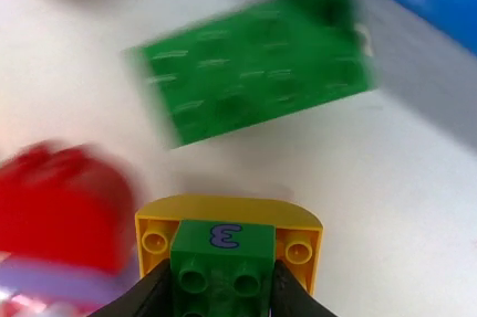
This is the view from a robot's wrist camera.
(1) Sweeping a vertical line from the image's left edge toward its right, would it reach the flat green brick at (258, 61) before the red brick at (53, 210)?
a) yes
b) no
Solution: b) no
(2) If this image were mirrored top-to-bottom, would the red brick at (53, 210) then be to the right or left of the flat green brick at (258, 61)?
a) left
b) right
Solution: a) left
